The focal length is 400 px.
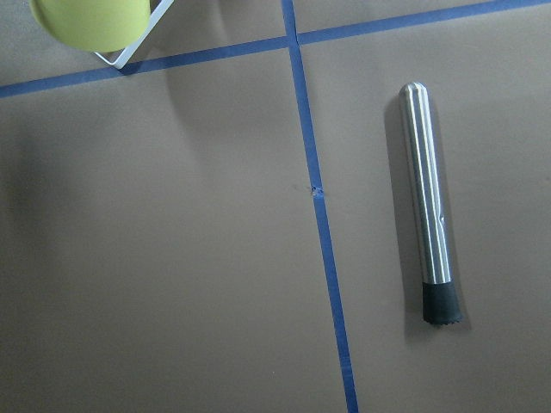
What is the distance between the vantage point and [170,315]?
0.366 meters

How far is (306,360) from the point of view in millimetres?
369

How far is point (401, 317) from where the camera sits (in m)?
0.367

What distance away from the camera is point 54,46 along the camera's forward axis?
0.348 metres

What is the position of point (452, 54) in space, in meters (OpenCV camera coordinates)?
(0.155, -0.136, 0.351)

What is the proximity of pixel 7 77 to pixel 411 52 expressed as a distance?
35.6 cm

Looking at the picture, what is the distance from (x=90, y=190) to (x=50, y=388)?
189mm

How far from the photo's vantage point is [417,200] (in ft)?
1.132

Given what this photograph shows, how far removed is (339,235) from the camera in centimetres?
36.1

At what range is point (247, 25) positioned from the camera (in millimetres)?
348

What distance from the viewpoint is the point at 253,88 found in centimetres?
35.2

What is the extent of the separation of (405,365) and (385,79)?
0.853 feet

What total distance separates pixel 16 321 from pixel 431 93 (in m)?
0.427

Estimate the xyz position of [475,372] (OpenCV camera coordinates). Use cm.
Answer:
(18.5, 15.2, 37.1)

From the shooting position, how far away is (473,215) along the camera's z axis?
14.20 inches

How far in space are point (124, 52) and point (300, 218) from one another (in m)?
0.206

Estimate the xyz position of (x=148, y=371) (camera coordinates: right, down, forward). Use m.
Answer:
(-0.117, 0.150, 0.369)

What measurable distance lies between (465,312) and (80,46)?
375 millimetres
